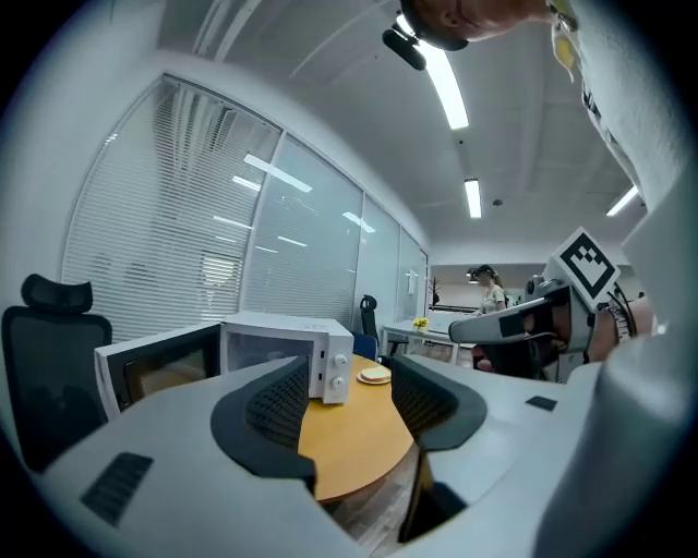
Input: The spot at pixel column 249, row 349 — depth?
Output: ~22.4 in
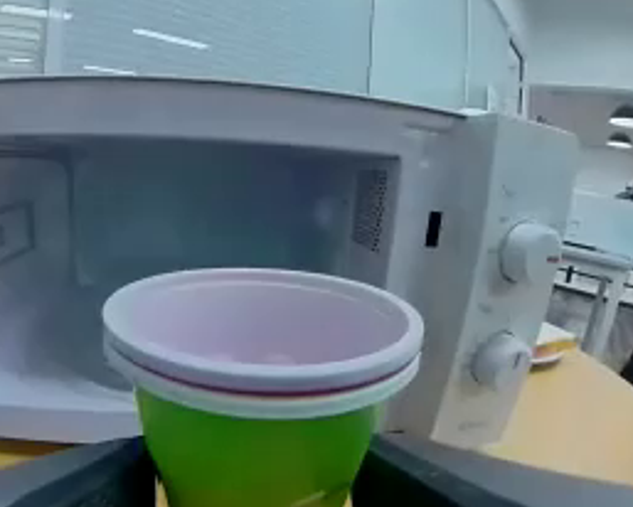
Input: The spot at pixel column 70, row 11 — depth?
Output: ~22.0 in
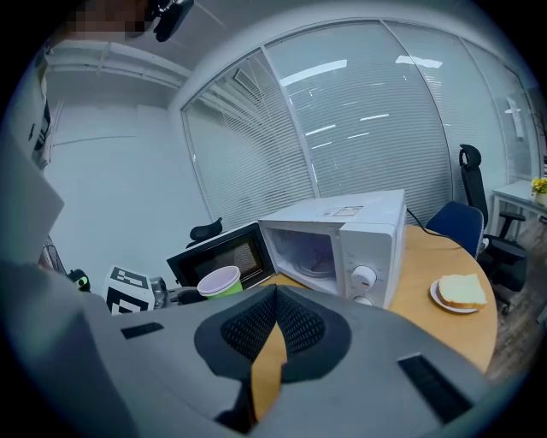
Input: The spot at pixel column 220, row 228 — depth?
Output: ~42.4 in
